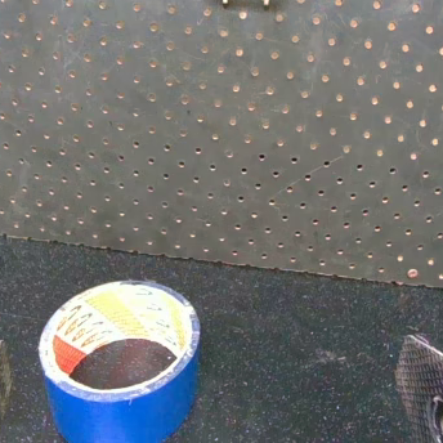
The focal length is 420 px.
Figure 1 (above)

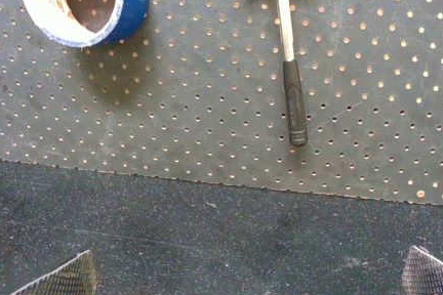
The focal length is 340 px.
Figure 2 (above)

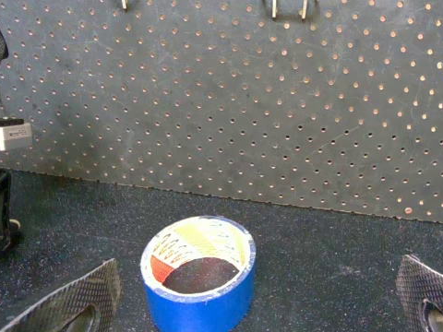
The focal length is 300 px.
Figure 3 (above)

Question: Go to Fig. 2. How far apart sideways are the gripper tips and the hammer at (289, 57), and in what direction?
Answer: 3.1cm to the right

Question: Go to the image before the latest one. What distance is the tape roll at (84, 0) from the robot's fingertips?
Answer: 32.2cm

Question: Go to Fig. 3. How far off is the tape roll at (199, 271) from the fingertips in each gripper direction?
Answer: 6.0cm to the left; 14.9cm down; 13.3cm forward

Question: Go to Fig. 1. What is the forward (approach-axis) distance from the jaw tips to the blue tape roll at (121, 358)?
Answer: 13.3cm

